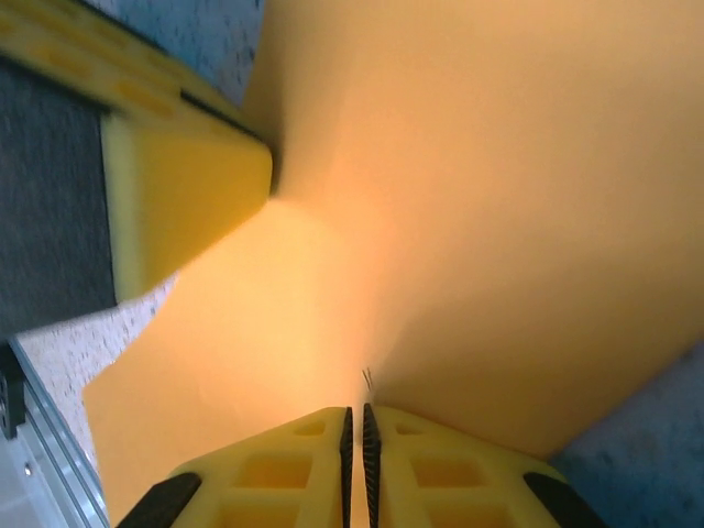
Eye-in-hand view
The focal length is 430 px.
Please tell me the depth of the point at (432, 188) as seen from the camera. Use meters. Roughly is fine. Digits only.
0.08
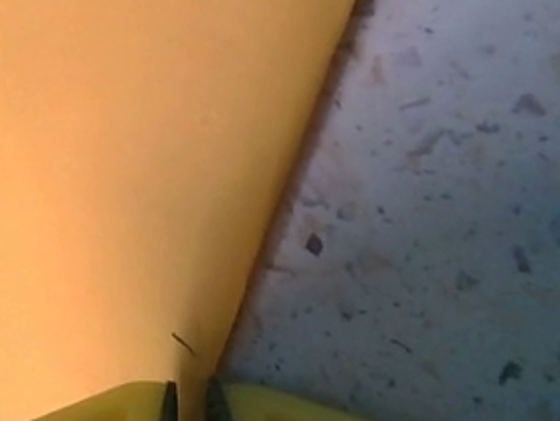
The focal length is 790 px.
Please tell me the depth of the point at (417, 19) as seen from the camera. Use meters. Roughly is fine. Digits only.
0.07
